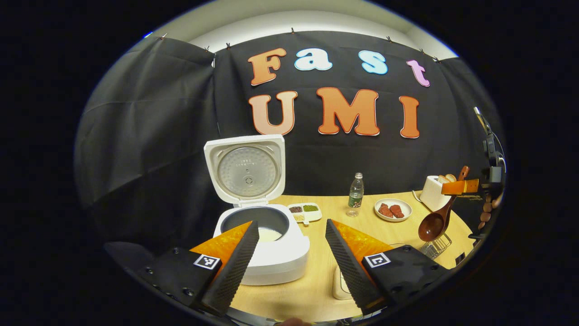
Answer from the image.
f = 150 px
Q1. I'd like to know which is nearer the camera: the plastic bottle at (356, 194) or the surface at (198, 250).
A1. Pretty sure it's the surface at (198, 250).

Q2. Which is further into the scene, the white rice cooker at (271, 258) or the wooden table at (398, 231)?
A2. The wooden table, by depth.

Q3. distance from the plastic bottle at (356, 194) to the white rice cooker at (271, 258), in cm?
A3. About 45.7 centimetres.

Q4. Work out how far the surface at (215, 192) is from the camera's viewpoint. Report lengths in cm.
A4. Its depth is about 92.0 centimetres.

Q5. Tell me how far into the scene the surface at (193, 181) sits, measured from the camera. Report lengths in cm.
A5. The depth is 73.9 centimetres.

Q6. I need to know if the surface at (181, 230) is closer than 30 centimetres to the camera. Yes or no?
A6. no

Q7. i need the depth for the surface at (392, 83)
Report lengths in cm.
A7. 55.9 centimetres or so.

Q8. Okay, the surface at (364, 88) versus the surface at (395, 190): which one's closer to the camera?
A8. The surface at (364, 88) sits closer.

